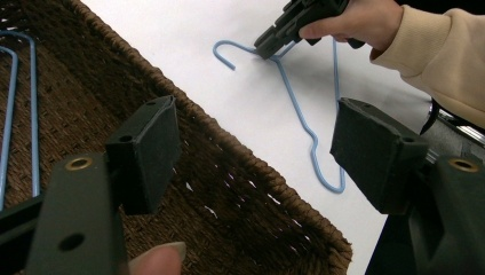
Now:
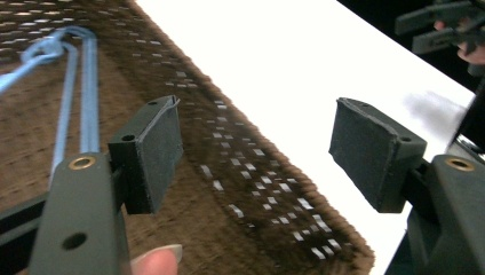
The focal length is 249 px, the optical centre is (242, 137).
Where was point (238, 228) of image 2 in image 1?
[214, 230]
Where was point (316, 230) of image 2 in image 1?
[289, 227]
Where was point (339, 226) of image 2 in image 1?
[311, 220]
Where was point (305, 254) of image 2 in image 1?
[283, 253]
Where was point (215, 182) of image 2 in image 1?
[185, 184]
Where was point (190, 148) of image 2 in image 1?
hidden
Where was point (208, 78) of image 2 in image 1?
[158, 70]
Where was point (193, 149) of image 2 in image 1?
hidden
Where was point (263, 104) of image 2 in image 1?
[234, 96]
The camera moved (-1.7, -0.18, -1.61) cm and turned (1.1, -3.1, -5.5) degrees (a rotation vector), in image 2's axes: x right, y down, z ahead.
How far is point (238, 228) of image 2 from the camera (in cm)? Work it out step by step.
Same point in image 1: (214, 230)
Lens distortion: small
Without the rotation = (214, 230) rotated by (-1.1, 3.1, 5.5) degrees = (218, 232)
Parallax in x = 218 − 238 = -20 px
Pixels from centre = 218 − 242 = -24 px
Depth = (focal length × move right − pixels from centre × move ahead) ÷ parallax = (249 × (-1.7) − (-24) × (-1.61)) ÷ (-20) = (-423.3 − 38.64) ÷ (-20) = -461.94 ÷ (-20) = 23.1 cm
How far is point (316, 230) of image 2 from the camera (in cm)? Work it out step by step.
Same point in image 1: (289, 227)
Lens distortion: small
Without the rotation = (289, 227) rotated by (-1.1, 3.1, 5.5) degrees = (294, 238)
Parallax in x = 294 − 316 = -22 px
Pixels from centre = 294 − 242 = 52 px
Depth = (focal length × move right − pixels from centre × move ahead) ÷ parallax = (249 × (-1.7) − 52 × (-1.61)) ÷ (-22) = (-423.3 − (-83.72)) ÷ (-22) = -339.58 ÷ (-22) = 15.4 cm
